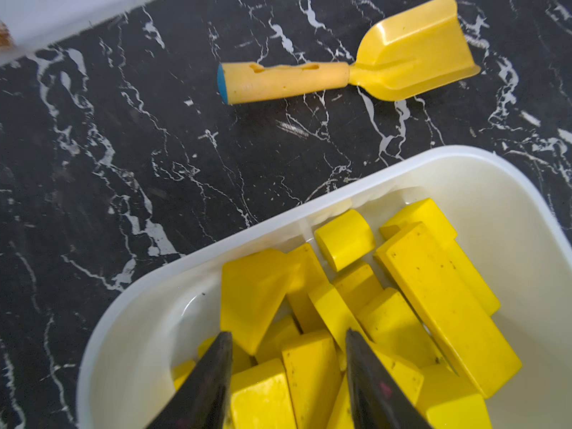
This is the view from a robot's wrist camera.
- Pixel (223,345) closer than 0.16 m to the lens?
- yep
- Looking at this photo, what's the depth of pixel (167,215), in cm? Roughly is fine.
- 18 cm
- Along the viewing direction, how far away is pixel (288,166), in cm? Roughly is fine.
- 19 cm
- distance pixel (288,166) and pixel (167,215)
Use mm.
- 98 mm
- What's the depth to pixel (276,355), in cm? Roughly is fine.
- 14 cm
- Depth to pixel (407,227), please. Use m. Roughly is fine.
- 0.15 m
